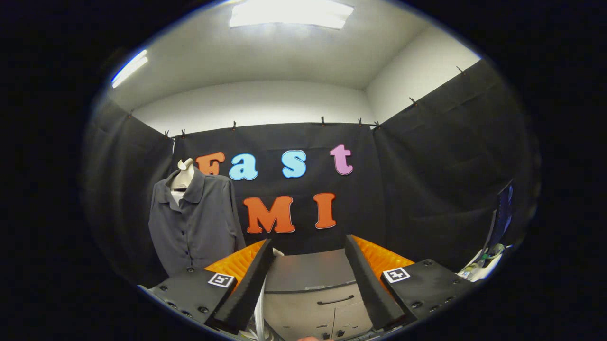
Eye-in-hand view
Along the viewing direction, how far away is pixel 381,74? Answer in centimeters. 189.4 cm
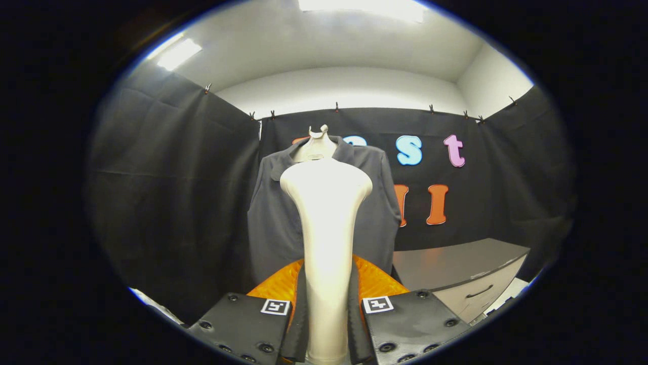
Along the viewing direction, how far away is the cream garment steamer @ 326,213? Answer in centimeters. 12.5 cm
